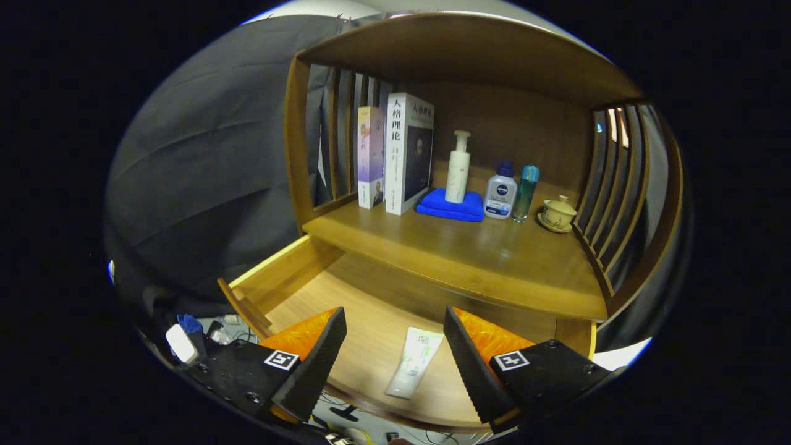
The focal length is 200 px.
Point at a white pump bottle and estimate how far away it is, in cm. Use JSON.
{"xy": [460, 156], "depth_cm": 37.6}
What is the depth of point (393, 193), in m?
0.376
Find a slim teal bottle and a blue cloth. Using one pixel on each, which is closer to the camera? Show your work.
Slim teal bottle: at (528, 183), depth ≈ 33.4 cm
Blue cloth: at (465, 211), depth ≈ 37.3 cm
Compare the depths: 33.4 < 37.3
Answer: slim teal bottle
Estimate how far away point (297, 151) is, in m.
0.275
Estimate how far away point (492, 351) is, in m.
0.077
